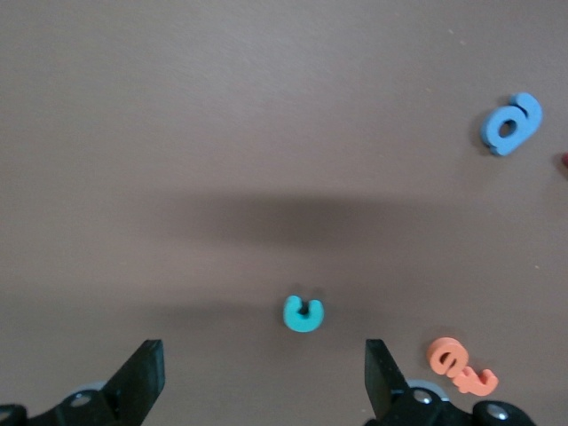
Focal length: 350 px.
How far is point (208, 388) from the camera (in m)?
0.239
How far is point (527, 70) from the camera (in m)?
0.194
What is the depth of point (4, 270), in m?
0.217
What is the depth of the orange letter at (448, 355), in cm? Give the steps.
Actual span ≈ 2.6 cm
Edge pixels: (433, 370), (460, 344)
Span in pixels = sqrt((460 - 433)^2 + (370 - 344)^2) = 37 px
Distance from the camera = focal length * actual span / span in pixels = 350 * 2.6 / 37 = 24.6 cm
